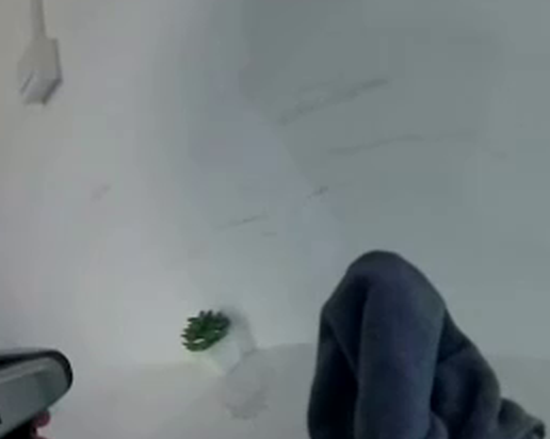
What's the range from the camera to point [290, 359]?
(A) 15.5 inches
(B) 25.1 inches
A
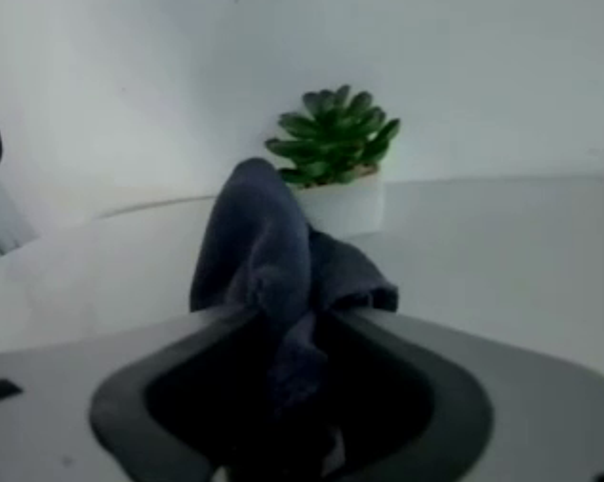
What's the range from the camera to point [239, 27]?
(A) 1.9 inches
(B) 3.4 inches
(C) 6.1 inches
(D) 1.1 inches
C
